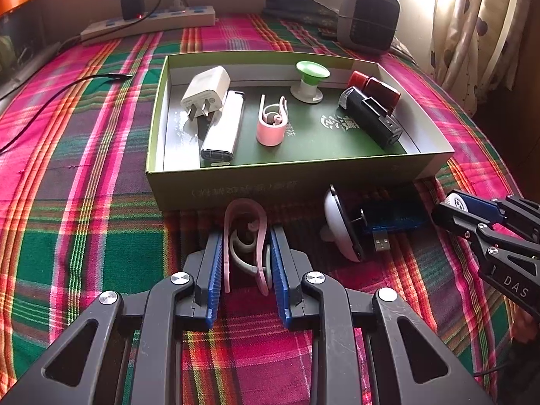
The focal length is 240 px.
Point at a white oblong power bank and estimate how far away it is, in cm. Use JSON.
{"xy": [224, 129], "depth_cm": 17.1}
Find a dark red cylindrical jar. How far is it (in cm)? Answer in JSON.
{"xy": [376, 90], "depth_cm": 20.8}
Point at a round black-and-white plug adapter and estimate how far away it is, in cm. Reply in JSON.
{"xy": [340, 229], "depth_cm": 10.9}
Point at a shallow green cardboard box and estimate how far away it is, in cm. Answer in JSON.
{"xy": [284, 181], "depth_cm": 13.2}
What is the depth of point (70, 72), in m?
0.254
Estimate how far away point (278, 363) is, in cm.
8.9
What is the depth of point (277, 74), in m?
0.233
